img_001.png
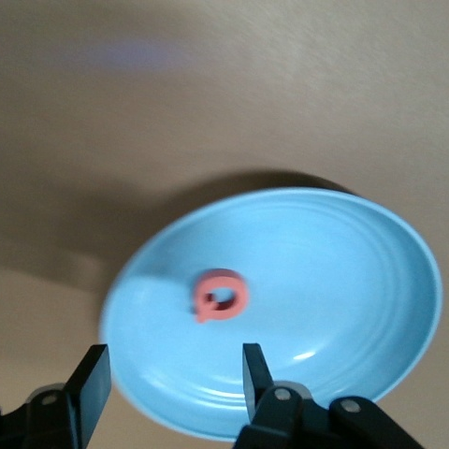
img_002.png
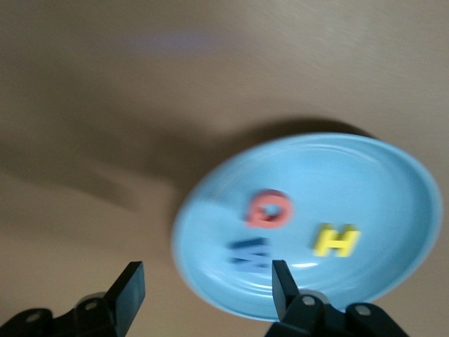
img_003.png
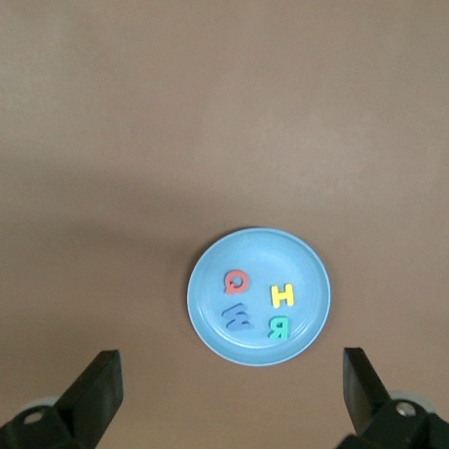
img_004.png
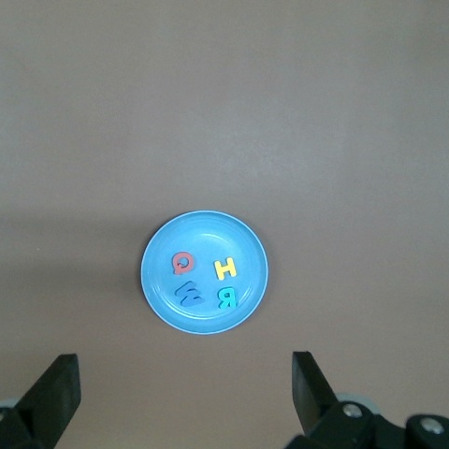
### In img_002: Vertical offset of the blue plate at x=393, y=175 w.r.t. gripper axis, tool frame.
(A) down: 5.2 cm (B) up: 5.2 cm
(B) up: 5.2 cm

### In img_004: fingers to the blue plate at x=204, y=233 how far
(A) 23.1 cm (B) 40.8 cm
(B) 40.8 cm

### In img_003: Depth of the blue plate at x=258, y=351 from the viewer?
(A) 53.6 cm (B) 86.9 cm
(A) 53.6 cm

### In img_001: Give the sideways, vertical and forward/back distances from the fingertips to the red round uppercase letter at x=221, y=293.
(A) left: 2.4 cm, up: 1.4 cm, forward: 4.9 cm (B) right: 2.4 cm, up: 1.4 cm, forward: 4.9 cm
(B) right: 2.4 cm, up: 1.4 cm, forward: 4.9 cm

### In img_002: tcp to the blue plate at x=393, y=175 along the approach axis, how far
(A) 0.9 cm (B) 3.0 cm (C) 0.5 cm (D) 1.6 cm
(B) 3.0 cm

